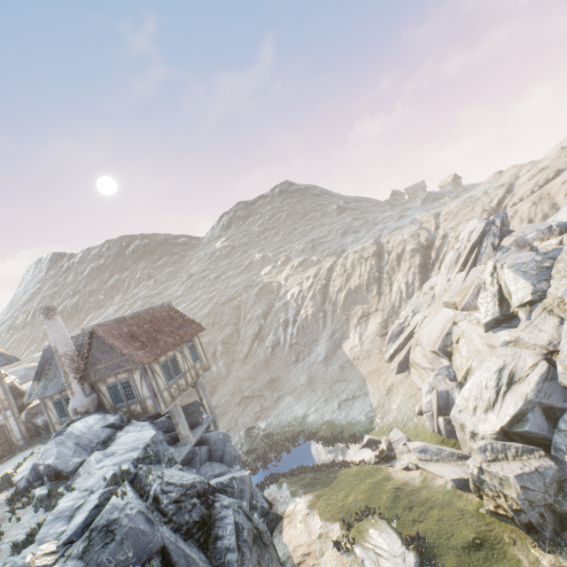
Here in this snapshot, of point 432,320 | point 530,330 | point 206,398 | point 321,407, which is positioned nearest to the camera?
point 530,330

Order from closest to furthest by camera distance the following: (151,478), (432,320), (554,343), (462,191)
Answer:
(151,478)
(554,343)
(432,320)
(462,191)

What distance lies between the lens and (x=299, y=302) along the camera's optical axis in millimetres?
48719

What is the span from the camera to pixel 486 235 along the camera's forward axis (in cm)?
2497

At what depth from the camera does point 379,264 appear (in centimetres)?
4656

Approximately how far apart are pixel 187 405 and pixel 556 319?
23810 millimetres

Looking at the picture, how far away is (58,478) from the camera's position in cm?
1192

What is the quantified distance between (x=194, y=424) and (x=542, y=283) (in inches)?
965

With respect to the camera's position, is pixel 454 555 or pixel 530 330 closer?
pixel 454 555

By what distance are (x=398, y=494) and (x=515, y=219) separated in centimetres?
3297

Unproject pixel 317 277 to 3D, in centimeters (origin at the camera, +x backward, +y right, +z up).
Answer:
(-5434, 654, 110)

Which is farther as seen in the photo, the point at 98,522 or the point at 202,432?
the point at 202,432

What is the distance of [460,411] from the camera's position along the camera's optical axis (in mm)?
17484

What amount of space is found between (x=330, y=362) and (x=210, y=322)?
92.4ft

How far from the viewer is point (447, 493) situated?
14.7 meters

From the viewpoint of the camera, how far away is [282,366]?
37.9m

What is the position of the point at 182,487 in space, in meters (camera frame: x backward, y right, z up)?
(-10.85, -3.88, -7.82)

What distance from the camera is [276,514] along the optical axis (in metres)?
16.8

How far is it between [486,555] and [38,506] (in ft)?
57.3

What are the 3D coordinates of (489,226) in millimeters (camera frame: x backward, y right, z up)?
(-24938, 18119, 5026)

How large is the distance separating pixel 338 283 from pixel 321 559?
124 feet

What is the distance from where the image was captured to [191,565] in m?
8.30

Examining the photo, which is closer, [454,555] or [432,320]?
[454,555]
